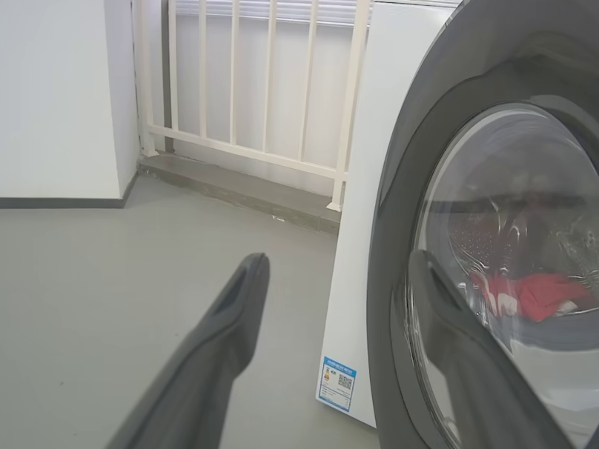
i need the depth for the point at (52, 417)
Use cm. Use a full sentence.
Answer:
Along the camera's viewing axis, the point at (52, 417) is 69.9 cm out.
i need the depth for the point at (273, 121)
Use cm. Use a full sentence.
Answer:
Along the camera's viewing axis, the point at (273, 121) is 134.3 cm out.
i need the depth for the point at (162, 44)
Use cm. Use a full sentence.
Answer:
Along the camera's viewing axis, the point at (162, 44) is 142.6 cm out.
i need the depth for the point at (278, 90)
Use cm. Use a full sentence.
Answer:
Along the camera's viewing axis, the point at (278, 90) is 127.3 cm out.
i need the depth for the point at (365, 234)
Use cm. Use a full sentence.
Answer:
Along the camera's viewing axis, the point at (365, 234) is 54.2 cm out.
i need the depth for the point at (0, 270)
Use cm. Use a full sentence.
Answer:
Along the camera's viewing axis, the point at (0, 270) is 111.8 cm out.
